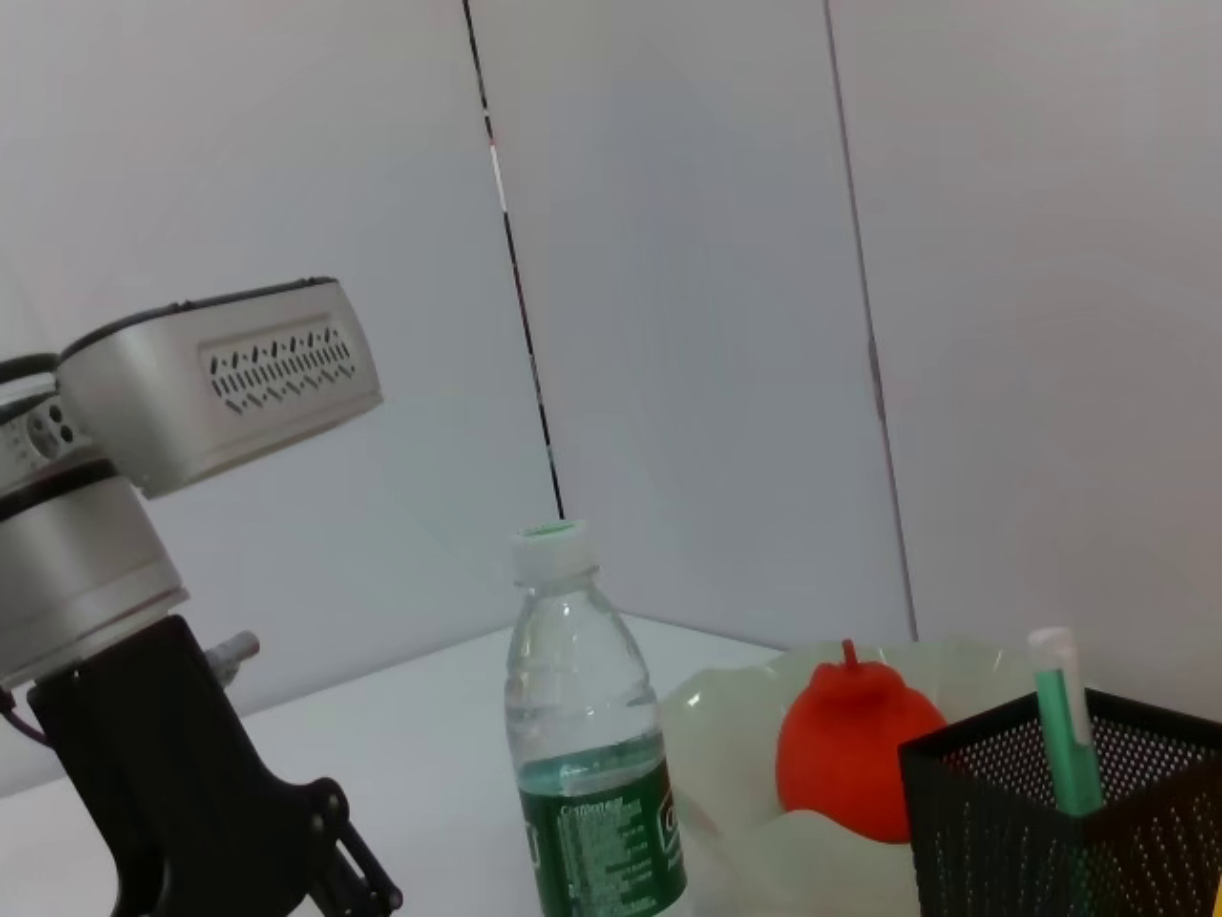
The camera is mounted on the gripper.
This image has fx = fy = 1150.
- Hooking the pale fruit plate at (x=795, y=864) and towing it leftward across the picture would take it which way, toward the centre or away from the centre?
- toward the centre
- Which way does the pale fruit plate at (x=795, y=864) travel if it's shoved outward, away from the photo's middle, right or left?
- right
